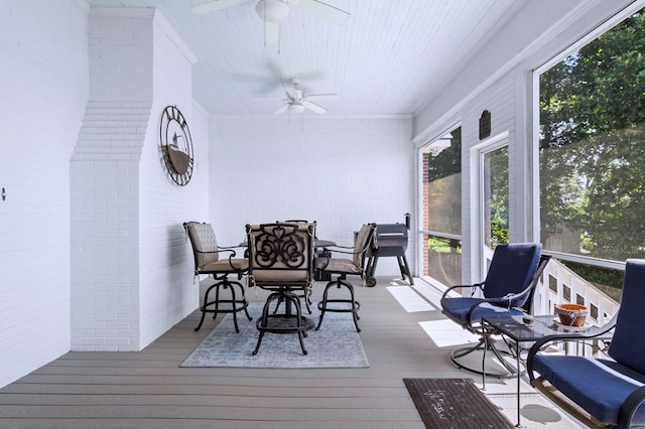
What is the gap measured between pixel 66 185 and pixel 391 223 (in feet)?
16.6

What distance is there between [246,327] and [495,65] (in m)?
3.71

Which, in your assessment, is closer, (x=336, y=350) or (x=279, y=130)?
(x=336, y=350)

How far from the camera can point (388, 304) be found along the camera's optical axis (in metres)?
4.55

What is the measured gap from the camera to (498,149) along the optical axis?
3727 millimetres

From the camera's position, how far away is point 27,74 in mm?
2424

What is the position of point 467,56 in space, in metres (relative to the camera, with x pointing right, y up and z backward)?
(1.68, 1.83, -3.93)

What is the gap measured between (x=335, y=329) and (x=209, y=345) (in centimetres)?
125

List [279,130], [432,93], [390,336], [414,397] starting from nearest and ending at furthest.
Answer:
[414,397] → [390,336] → [432,93] → [279,130]

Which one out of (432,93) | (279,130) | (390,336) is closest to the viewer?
(390,336)

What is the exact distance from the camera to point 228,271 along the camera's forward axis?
343cm

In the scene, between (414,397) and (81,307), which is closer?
(414,397)

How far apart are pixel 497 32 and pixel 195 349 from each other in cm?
414

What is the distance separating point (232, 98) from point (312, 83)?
1.46 meters

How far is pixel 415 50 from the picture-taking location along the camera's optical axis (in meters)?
3.83

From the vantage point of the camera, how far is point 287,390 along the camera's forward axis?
7.59 ft

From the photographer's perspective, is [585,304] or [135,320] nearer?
[585,304]

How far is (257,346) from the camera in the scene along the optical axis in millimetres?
2891

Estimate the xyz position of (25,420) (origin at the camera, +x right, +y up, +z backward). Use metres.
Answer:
(-1.71, -1.19, -1.95)

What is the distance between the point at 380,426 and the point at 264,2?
9.81 ft

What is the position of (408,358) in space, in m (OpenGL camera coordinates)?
(0.72, -1.20, -2.84)

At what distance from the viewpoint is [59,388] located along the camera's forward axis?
2.30 metres

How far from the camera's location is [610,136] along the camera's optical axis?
2.23 meters
